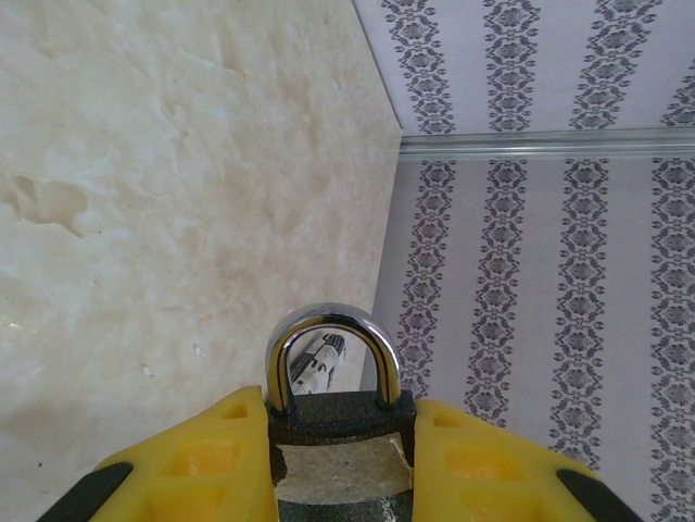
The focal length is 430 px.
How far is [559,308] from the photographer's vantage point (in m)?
0.72

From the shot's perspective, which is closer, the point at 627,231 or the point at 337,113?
the point at 337,113

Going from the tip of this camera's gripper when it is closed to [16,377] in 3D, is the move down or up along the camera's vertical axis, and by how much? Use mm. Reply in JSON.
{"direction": "down", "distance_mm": 24}

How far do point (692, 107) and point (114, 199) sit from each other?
81.8cm

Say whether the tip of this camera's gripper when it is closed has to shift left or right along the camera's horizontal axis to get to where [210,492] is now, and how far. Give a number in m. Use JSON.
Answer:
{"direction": "left", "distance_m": 0.019}

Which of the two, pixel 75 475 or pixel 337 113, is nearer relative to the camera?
pixel 75 475

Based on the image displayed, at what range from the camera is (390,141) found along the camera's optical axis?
2.595 ft

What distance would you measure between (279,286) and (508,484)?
40.5 cm

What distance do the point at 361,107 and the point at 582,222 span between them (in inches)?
17.28

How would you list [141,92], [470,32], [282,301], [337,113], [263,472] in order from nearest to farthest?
[263,472] < [141,92] < [282,301] < [337,113] < [470,32]

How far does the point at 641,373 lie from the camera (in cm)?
65.1

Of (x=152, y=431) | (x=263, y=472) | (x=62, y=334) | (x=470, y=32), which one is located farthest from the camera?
(x=470, y=32)

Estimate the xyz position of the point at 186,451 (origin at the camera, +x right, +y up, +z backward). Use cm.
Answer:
(-2.6, -3.1, -7.1)

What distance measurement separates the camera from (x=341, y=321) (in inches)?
3.31

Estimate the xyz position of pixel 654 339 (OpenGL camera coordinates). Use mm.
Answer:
(488, -117, -657)

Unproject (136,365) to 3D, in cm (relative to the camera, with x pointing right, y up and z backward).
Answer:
(-13.8, -6.8, -28.7)

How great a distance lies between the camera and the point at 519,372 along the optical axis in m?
0.71

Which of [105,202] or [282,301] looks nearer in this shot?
[105,202]

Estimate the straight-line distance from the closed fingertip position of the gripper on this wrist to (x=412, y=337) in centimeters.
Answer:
71.4

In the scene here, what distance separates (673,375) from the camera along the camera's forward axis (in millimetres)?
636

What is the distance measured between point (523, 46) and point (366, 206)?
1.060ft

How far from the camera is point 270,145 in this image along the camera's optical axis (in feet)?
1.37

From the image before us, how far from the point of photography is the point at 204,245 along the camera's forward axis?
13.47 inches

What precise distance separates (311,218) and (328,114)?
13.4cm

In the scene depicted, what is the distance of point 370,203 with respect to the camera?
2.329 ft

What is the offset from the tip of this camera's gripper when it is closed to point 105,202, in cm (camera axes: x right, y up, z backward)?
(-14.2, 7.1, -16.2)

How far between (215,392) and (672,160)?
0.81m
